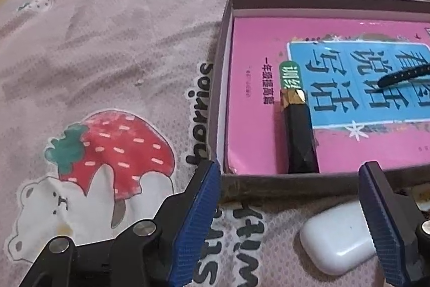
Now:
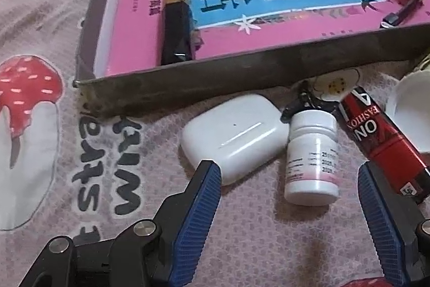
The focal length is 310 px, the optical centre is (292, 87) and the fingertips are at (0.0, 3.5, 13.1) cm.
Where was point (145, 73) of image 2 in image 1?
[280, 178]
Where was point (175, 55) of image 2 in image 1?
[304, 162]
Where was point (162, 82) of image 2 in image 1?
[289, 184]
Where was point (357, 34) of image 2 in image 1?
out of view
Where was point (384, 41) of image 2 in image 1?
out of view
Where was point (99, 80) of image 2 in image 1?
[235, 176]
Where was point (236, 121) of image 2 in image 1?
[352, 224]
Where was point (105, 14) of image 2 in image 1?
[221, 95]
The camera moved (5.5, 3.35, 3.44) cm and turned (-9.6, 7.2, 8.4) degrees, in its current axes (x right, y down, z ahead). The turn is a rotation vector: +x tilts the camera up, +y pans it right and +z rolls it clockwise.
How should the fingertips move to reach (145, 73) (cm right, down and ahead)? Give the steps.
Same point in image 1: (280, 178)
Lens distortion: too large to triangulate
Estimated depth ≈ 15.2 cm
Right of the camera ≈ -7.8 cm
Down from the camera ≈ -0.7 cm
Offset = (right, down, depth) - fingertips = (-7.8, -0.7, 15.2) - (0.0, 3.5, 13.1) = (-7.8, -4.2, 2.1) cm
Is that point where the fingertips would close? no
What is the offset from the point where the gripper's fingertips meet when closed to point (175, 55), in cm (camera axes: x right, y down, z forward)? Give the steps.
Same point in image 1: (304, 162)
Lens distortion: small
Without the rotation = (304, 162) rotated by (9.6, -7.2, -8.4) degrees = (272, 109)
Disparity in x = 272 - 175 = 97 px
Pixels from centre = 272 - 292 = -20 px
Depth = (focal length · move right - pixels from centre · move ahead) / disparity = (310 · 5.5 - (-20) · 3.44) / 97 = (1705 - (-68.8)) / 97 = 1773.8 / 97 = 18.3 cm
Right of the camera ≈ -7.3 cm
Down from the camera ≈ -2.0 cm
Offset = (right, down, depth) - fingertips = (-7.3, -2.0, 18.3) - (0.0, 3.5, 13.1) = (-7.3, -5.5, 5.2) cm
Is that point where the fingertips would close? no
